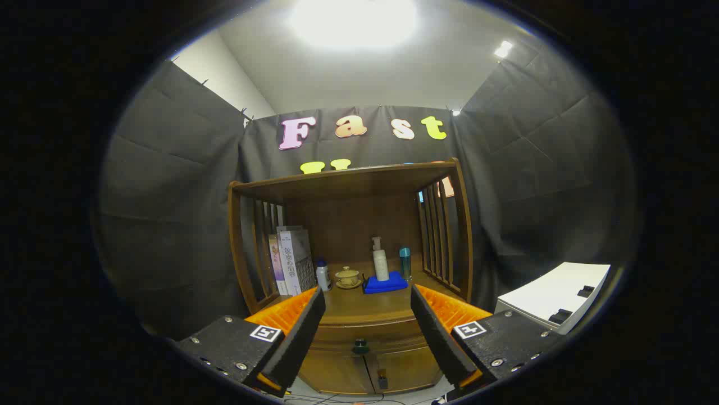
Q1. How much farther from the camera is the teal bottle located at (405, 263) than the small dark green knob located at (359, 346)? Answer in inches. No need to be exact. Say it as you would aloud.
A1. Eleven inches

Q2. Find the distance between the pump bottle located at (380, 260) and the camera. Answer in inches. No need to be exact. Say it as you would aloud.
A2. Twenty-four inches

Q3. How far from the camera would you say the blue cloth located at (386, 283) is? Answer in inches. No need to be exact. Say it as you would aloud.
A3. Twenty-one inches

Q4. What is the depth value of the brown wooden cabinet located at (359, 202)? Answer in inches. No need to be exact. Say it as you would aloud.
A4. Twenty-eight inches

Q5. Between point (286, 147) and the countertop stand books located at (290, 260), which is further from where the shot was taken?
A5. Point (286, 147)

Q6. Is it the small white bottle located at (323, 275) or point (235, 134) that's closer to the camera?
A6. The small white bottle located at (323, 275)

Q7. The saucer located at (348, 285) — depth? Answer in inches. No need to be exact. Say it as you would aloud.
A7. Twenty-two inches

